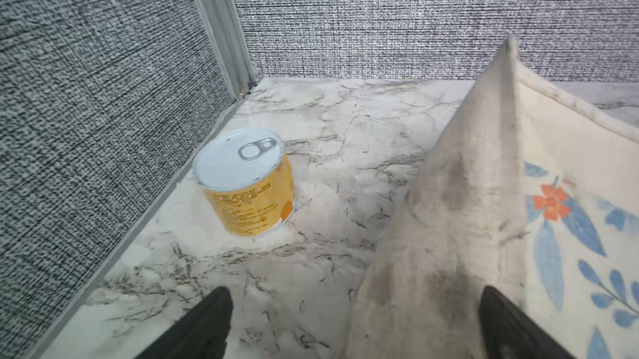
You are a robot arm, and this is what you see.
sideways move needed to align with the can? In millimeters, please.
Answer: Left 82 mm.
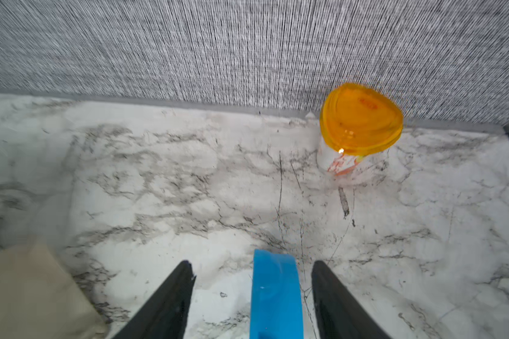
sideways move needed to align with the orange-lidded cup? In millimeters, please.
Answer: Right 128 mm.
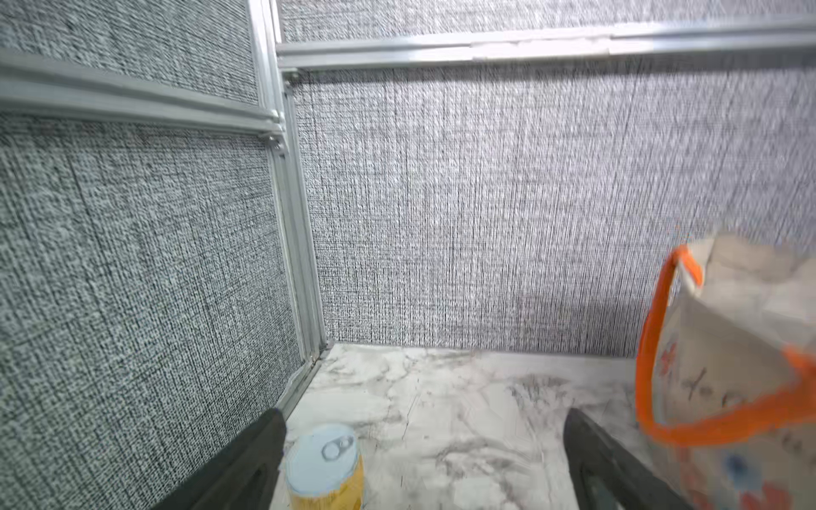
sideways move needed to align with the canvas bag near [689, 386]? In millimeters, please.
Answer: Right 228 mm.
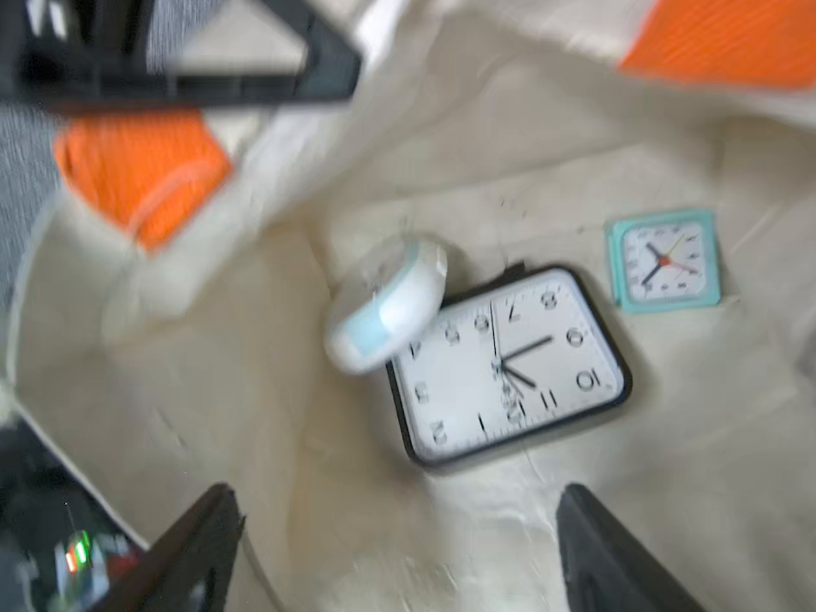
sideways move needed to align with the teal clock near [663, 249]? In millimeters, please.
Answer: Right 180 mm.
